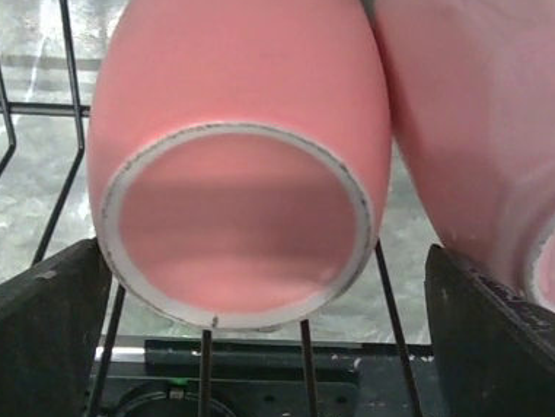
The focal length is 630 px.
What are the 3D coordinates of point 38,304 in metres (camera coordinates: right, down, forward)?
(-0.041, 0.016, 0.109)

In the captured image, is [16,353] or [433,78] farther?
[433,78]

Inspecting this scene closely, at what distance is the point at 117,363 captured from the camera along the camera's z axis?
34.5 centimetres

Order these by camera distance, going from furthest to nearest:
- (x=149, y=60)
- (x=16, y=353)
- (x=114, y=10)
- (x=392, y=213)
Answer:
(x=392, y=213), (x=114, y=10), (x=149, y=60), (x=16, y=353)

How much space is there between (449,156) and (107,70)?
76 mm

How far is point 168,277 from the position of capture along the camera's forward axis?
0.449ft

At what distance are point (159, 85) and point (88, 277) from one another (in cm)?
4.4

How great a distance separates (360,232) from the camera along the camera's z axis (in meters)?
0.130

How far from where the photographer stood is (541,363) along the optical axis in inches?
3.22

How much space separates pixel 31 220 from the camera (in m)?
0.288

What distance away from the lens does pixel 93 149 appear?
12.7 cm

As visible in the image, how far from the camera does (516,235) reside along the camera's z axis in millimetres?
121

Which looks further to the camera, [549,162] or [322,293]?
[322,293]

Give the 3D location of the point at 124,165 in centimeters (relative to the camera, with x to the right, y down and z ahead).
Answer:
(-2.9, -0.8, 11.8)

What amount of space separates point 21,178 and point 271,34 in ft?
0.602

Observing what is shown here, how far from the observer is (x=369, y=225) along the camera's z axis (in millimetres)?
129

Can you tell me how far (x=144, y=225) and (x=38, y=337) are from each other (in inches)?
1.17

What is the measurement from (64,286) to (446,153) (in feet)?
0.270

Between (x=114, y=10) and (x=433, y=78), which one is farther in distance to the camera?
(x=114, y=10)

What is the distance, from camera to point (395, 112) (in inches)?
6.32

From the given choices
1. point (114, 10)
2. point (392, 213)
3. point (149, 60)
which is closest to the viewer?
point (149, 60)

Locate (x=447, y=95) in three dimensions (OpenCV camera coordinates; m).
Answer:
(0.038, -0.025, 0.137)

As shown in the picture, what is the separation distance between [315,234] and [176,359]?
0.771ft
